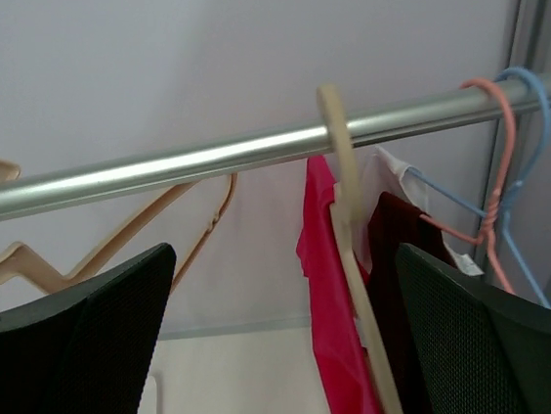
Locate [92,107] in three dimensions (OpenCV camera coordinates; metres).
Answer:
(-0.213, -0.116, 0.447)

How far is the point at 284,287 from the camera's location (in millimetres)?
669

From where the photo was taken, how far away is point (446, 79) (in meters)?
0.418

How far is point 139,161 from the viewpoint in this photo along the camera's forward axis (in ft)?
0.637

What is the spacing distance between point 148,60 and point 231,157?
28.0 centimetres

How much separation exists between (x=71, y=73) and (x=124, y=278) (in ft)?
1.311

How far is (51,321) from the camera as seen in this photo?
2.96 inches

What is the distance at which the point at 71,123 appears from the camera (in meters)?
0.461

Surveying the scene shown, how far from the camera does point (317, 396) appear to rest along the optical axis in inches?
23.89

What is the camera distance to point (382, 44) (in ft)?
1.293

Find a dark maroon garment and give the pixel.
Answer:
(387, 248)

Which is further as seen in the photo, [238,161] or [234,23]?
[234,23]

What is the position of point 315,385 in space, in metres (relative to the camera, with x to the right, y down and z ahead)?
(0.064, 0.289, 0.620)

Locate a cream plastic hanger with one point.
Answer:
[345, 218]

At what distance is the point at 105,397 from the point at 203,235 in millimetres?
495

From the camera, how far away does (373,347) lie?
212mm

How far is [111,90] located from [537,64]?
461mm

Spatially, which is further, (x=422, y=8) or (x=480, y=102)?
(x=422, y=8)
